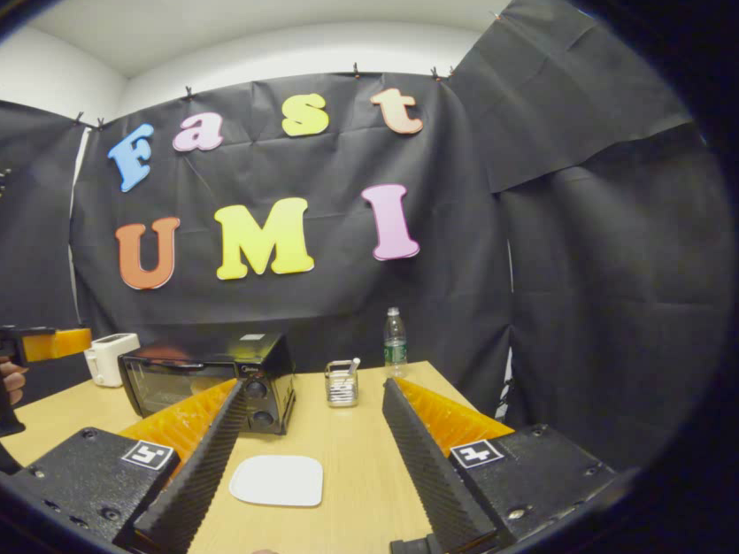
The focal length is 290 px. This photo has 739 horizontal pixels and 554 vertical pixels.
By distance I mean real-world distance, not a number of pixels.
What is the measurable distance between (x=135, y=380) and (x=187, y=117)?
136.5 cm

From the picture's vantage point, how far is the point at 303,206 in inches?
39.84

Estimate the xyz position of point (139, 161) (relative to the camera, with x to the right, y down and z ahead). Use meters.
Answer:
(-1.085, -0.658, 0.945)

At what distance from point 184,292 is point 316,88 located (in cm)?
121.8

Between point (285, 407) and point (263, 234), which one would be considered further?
point (263, 234)

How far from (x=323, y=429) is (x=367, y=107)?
135.4cm

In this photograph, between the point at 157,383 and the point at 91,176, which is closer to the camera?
the point at 157,383

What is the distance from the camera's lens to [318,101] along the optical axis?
1081mm

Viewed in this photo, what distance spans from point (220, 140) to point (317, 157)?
45.8cm

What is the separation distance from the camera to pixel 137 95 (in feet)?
3.50

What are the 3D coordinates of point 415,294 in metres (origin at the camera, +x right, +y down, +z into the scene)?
(0.161, 0.067, 0.981)

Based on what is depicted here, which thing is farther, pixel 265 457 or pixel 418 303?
pixel 418 303

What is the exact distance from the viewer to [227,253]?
960 millimetres

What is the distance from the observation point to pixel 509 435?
0.265 feet

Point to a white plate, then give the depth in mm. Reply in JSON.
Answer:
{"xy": [278, 480], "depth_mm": 317}

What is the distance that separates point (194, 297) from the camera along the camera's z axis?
92.0cm

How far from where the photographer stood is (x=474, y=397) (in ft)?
3.19

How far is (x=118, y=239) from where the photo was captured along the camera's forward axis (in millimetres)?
895
